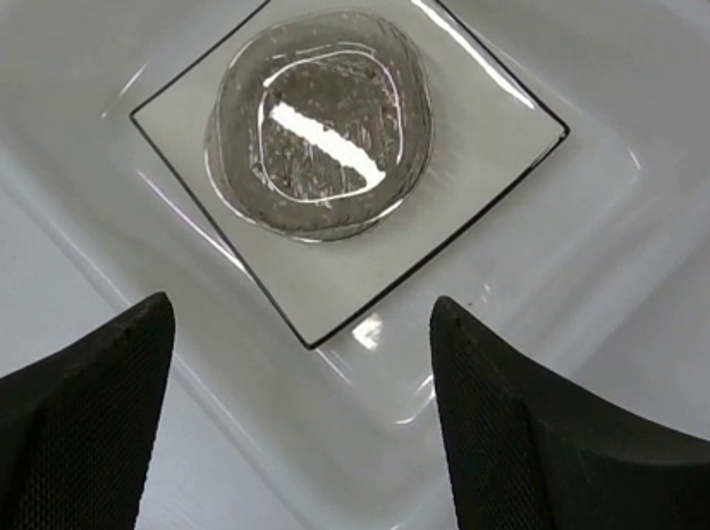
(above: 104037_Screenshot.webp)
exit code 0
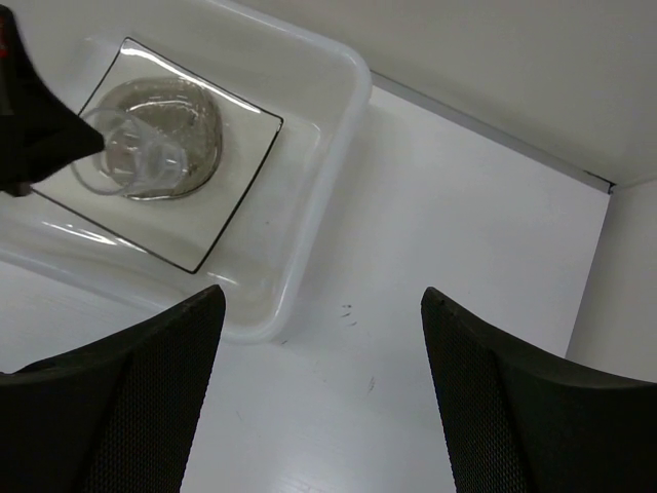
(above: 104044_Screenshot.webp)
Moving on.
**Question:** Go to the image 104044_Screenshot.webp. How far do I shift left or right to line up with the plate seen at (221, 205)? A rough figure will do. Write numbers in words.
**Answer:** left: thirteen centimetres

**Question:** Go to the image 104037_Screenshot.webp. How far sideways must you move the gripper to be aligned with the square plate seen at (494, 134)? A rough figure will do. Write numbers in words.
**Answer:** right: eleven centimetres

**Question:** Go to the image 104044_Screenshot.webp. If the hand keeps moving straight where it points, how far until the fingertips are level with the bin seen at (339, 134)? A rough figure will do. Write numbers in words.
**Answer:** twenty-five centimetres

